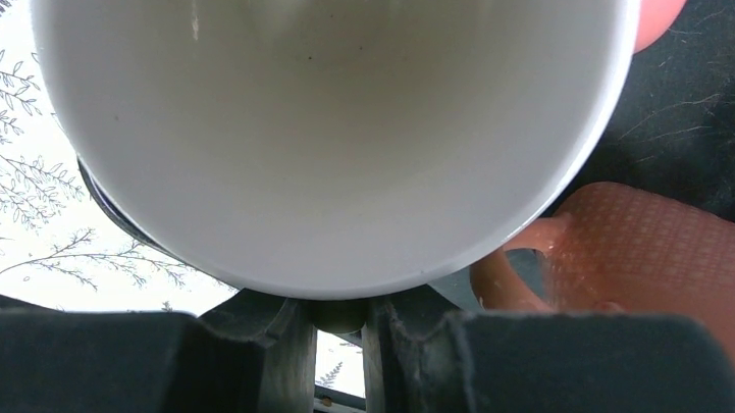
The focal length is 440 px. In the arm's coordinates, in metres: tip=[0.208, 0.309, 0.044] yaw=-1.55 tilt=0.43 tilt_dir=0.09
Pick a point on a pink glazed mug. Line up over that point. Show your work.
Pink glazed mug: at (645, 255)
Going straight down, the gripper lands at: (344, 183)
Offset right in the image ≈ 0.091 m
Offset up in the image ≈ 0.004 m
Image right, in the arm's axes = (cos(yaw), sin(yaw)) = (cos(-1.55), sin(-1.55)) = (0.021, -1.000)
Image up, in the arm's axes = (-sin(yaw), cos(yaw)) = (1.000, 0.021)
Move = offset right × image right + offset up × image up = 0.091 × (0.021, -1.000) + 0.004 × (1.000, 0.021) = (0.006, -0.091) m
Goal = tip + move = (0.208, 0.309) + (0.006, -0.091) = (0.214, 0.218) m
Distance to move = √(0.006² + (-0.091)²) = 0.091 m
Lined up already (within 0.02 m)? 0.091 ≥ 0.02, so no
